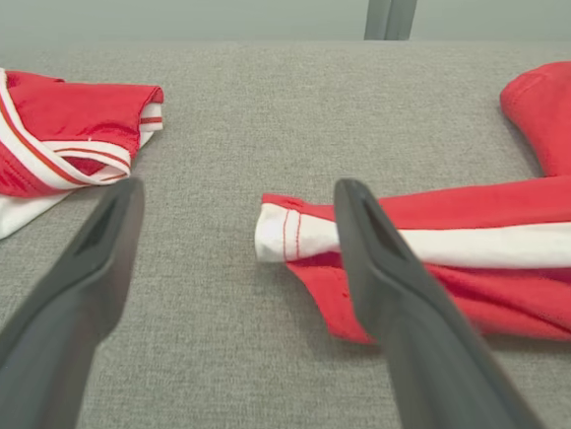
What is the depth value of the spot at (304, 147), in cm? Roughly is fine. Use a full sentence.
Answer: The depth of the spot at (304, 147) is 29 cm.
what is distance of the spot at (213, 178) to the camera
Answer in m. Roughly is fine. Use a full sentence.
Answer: The range from the camera to the spot at (213, 178) is 0.26 m.
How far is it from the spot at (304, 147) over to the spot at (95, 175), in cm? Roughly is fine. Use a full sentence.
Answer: The estimated distance from the spot at (95, 175) to the spot at (304, 147) is 12 cm.
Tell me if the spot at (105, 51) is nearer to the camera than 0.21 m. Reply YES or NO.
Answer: NO.
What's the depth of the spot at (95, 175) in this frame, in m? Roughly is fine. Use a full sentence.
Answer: Measured from the camera, the spot at (95, 175) is 0.25 m away.
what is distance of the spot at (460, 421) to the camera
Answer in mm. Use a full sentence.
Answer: The distance from the camera to the spot at (460, 421) is 66 mm.
